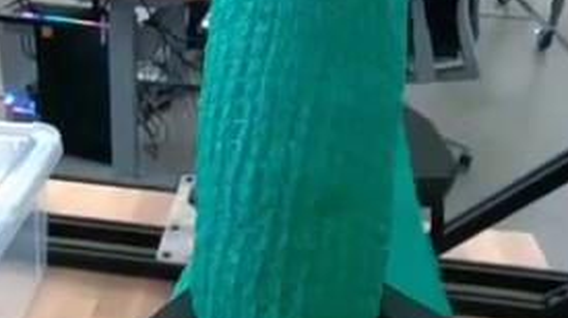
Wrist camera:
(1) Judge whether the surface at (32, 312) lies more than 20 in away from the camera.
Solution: Yes
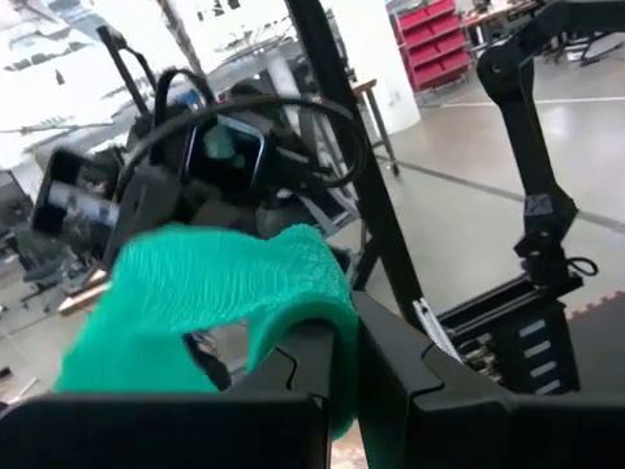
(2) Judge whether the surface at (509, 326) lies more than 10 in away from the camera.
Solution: Yes
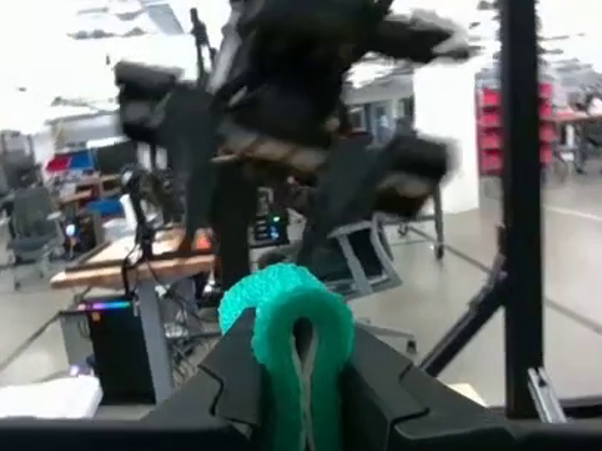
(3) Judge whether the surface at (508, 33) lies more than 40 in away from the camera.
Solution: No
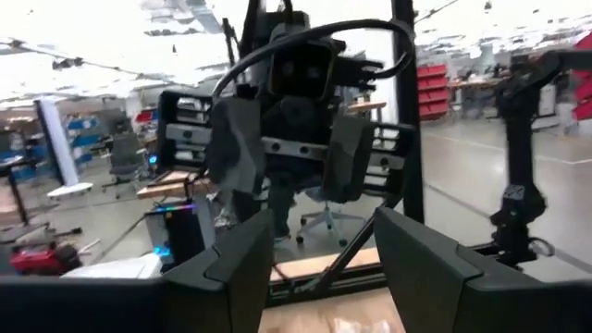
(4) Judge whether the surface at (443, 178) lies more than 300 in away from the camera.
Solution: No
